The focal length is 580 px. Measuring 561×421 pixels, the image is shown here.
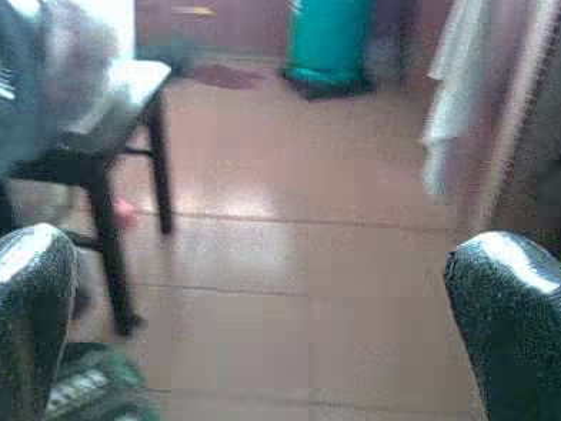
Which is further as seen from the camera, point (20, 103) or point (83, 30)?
point (83, 30)

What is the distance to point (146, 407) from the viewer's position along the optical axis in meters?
0.801

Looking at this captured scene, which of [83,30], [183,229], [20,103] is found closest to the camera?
[20,103]

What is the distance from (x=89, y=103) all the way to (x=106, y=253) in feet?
0.829

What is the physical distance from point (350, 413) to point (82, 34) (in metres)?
0.747

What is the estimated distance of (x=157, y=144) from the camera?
1178mm

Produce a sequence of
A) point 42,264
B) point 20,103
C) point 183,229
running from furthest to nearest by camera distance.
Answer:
point 183,229 → point 20,103 → point 42,264

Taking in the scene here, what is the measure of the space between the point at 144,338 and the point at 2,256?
1019 mm

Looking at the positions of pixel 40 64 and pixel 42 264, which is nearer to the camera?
pixel 42 264

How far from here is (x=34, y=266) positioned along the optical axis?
8.5 cm

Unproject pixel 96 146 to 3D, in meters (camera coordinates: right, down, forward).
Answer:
(-0.278, -0.097, 0.854)

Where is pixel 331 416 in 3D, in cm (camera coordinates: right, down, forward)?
(8.2, 33.5, 95.1)

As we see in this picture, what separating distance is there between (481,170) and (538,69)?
0.265 m

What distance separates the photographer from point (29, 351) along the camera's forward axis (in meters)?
0.073

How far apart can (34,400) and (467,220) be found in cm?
132.0

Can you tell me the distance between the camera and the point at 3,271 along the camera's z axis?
0.078 metres

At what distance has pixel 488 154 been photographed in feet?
4.015

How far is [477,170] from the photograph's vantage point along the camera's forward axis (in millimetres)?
1275

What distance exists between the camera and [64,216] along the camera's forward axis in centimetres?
114.5

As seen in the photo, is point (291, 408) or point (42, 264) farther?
point (291, 408)

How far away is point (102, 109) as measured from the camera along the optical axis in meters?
0.951

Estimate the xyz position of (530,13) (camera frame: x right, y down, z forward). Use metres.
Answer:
(0.437, -0.348, 1.080)

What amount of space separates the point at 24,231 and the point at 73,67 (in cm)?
85.1
